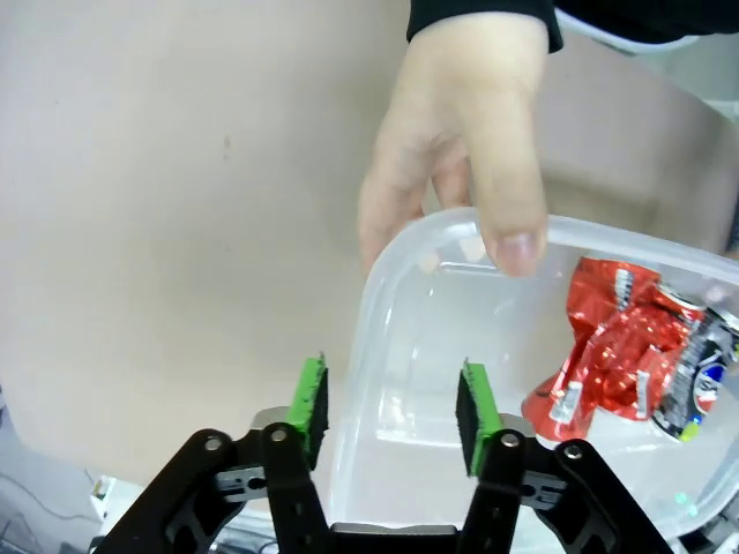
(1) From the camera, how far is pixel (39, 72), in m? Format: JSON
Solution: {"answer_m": 0.266}
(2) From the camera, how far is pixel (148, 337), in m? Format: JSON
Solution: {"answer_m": 0.353}
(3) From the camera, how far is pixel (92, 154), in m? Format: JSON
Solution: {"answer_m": 0.302}
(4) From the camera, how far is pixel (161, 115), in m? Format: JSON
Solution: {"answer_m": 0.307}
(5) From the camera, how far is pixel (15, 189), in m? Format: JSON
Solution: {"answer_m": 0.289}
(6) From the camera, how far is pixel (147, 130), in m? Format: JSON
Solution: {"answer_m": 0.308}
